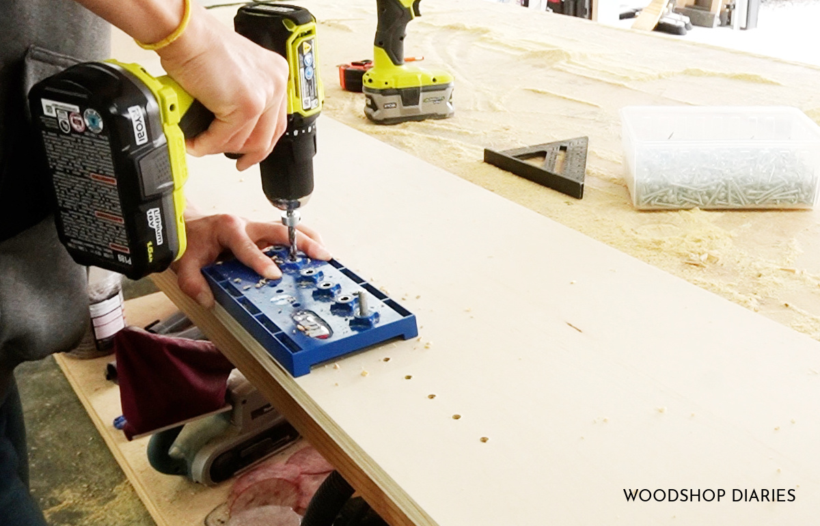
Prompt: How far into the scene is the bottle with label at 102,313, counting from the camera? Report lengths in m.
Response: 1.291 m or so.

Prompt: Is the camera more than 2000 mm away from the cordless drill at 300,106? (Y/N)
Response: N

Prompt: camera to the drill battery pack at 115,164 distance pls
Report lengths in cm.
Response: Roughly 71.7 cm.

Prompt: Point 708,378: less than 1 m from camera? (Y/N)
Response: Y

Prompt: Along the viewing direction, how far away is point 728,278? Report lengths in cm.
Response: Roughly 85.8 cm.

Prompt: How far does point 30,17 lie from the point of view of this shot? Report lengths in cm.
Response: Its depth is about 73.6 cm.

